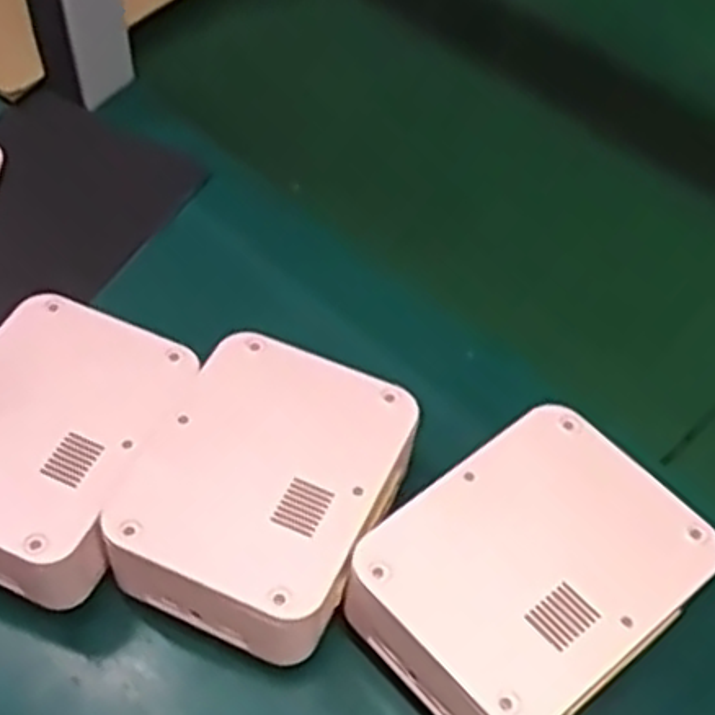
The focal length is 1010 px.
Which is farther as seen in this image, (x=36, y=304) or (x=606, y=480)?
(x=36, y=304)

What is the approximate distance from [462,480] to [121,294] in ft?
0.74

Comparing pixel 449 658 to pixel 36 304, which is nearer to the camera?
pixel 449 658

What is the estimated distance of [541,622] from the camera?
1.257ft

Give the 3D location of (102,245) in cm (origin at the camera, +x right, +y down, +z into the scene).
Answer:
(-14.1, -6.1, 55.1)

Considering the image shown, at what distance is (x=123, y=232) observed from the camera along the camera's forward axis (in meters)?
0.56

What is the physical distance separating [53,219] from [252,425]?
0.21m

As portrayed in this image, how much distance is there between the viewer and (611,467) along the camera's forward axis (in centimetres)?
43.1

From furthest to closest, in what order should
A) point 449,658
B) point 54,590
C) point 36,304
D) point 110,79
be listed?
point 110,79 → point 36,304 → point 54,590 → point 449,658

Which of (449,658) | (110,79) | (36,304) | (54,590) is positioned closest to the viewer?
(449,658)

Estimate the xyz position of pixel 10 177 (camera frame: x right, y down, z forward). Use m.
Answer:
(-0.204, -0.106, 0.586)

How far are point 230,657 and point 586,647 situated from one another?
149mm

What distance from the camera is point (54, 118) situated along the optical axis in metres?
0.60

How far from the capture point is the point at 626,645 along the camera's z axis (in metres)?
0.38

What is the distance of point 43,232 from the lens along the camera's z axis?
56.5cm

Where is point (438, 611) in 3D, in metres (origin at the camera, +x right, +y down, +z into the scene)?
(0.030, 0.097, 0.382)

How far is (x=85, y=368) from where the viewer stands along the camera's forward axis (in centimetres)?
44.6

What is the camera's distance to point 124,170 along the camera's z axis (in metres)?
0.58

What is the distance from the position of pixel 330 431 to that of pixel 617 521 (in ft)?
0.40

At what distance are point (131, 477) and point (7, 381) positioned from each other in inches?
3.22

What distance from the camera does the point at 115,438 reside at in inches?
16.77

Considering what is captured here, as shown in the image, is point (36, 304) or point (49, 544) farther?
point (36, 304)

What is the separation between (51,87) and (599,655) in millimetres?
450
